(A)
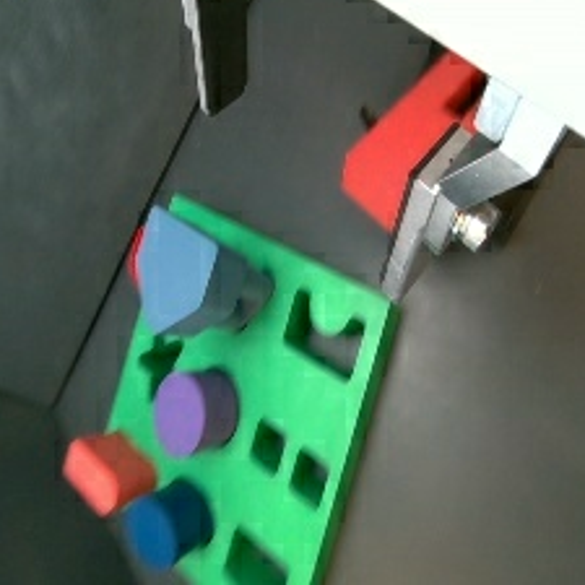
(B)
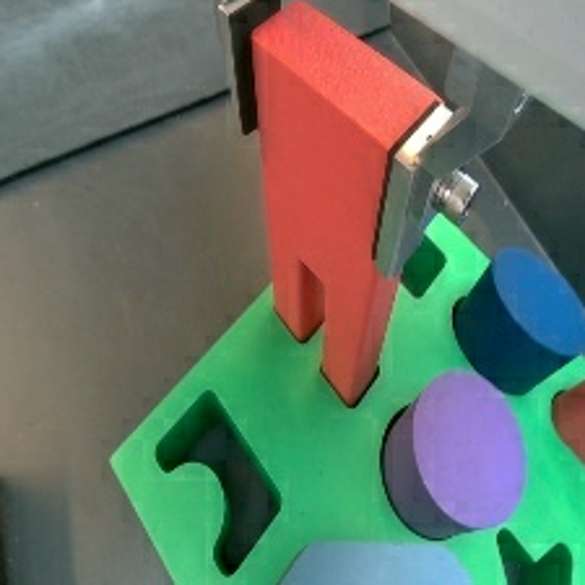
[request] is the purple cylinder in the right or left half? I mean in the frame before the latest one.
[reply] Left.
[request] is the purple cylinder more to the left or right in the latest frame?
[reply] Right.
